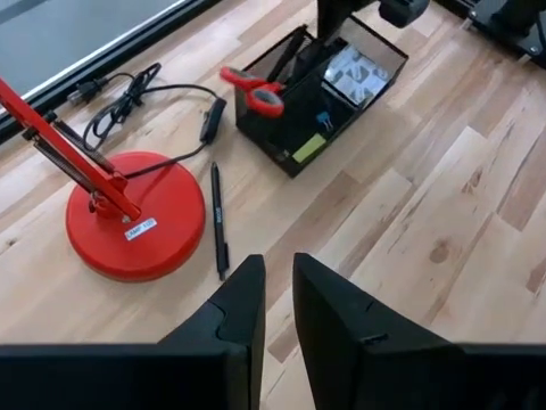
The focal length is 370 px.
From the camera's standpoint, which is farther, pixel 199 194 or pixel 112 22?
pixel 112 22

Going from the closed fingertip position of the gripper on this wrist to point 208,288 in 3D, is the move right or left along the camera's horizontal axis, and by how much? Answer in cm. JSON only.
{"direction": "left", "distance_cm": 7.3}

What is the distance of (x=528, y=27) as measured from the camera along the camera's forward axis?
2.015 feet

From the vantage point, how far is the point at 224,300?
0.242 ft

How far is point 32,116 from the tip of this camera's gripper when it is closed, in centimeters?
28.5

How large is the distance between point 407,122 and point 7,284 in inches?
20.93

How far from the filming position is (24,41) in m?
1.539

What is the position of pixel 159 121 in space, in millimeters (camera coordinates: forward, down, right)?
(468, -108, -147)

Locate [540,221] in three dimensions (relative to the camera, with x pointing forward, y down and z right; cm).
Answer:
(49.3, 2.2, 34.5)

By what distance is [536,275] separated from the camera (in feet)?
1.507

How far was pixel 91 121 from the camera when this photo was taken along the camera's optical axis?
1.407 ft

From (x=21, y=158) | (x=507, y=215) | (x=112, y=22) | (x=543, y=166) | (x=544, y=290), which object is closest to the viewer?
(x=21, y=158)

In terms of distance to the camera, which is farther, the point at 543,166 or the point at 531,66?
the point at 531,66

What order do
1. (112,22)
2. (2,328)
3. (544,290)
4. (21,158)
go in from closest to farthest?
(2,328) → (21,158) → (544,290) → (112,22)

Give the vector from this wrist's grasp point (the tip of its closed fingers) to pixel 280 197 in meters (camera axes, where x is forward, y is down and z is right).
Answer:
(0.340, -0.029, 0.005)

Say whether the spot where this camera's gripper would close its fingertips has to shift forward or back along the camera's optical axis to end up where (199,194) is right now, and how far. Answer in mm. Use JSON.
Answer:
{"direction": "forward", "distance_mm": 300}

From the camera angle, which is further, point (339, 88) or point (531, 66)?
point (531, 66)

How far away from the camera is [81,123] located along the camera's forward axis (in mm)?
447

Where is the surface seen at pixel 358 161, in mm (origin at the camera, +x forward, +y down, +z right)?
(490, -57, 111)

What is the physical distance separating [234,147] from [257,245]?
0.435 ft

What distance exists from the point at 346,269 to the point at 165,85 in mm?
330

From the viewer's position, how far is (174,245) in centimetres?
37.9

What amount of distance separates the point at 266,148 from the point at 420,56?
31.5 cm

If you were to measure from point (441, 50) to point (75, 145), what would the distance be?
0.565m

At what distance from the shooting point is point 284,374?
36.8 centimetres

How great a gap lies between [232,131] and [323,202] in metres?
0.148

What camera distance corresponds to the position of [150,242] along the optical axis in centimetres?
37.5
